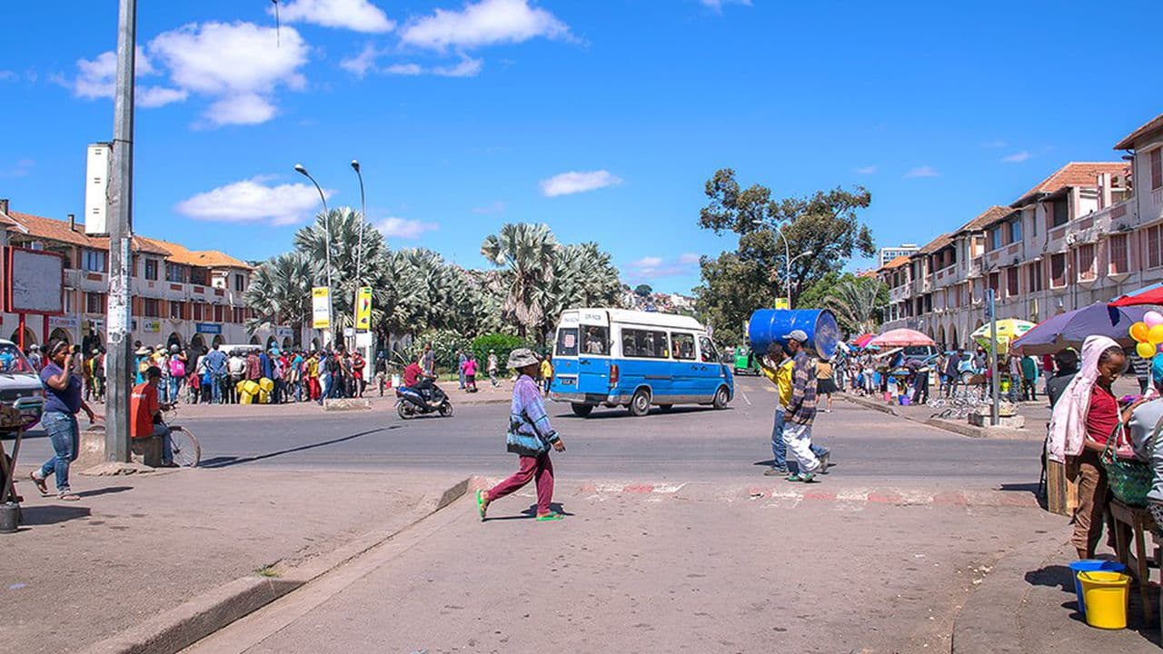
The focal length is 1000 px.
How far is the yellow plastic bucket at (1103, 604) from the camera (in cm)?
522.7
